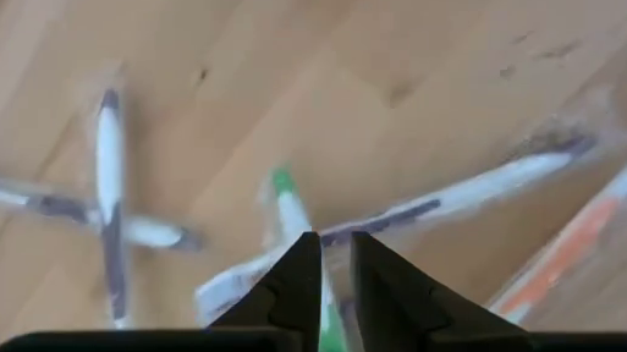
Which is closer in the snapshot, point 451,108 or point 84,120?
point 451,108

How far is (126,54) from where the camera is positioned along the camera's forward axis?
0.212 meters

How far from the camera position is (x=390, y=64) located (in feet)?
0.567

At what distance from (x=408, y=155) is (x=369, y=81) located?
0.121ft

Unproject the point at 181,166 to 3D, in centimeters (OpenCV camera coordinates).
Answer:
(-6.9, -0.5, 20.5)

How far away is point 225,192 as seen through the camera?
19.8 cm

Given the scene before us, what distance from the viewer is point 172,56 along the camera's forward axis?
0.203 metres

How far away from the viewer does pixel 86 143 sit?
0.222 metres

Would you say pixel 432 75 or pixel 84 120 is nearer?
pixel 432 75

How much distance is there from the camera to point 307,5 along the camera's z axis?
182mm

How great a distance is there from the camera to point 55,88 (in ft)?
0.746

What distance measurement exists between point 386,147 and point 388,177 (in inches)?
0.53

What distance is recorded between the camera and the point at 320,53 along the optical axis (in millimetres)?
181

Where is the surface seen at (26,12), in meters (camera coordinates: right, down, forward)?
(-0.175, -0.100, 0.231)

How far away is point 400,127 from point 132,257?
160 millimetres

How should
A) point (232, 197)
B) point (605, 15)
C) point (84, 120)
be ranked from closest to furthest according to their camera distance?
point (605, 15) < point (232, 197) < point (84, 120)

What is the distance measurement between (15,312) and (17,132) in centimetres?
11.6

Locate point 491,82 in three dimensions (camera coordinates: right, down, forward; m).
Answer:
(0.072, -0.038, 0.162)

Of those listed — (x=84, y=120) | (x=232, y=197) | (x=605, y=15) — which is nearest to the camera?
(x=605, y=15)

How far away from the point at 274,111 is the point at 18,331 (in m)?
0.223

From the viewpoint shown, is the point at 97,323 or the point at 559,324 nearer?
the point at 559,324

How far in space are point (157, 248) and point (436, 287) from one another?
0.576 feet

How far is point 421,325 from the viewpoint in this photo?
6.1 cm
